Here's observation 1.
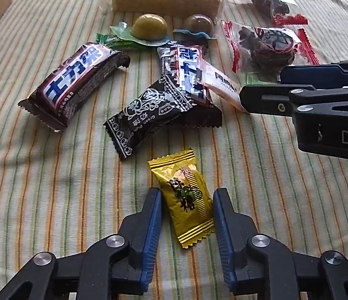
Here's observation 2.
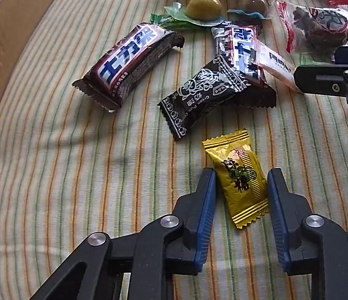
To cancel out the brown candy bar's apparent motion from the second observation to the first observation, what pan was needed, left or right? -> left
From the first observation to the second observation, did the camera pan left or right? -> left
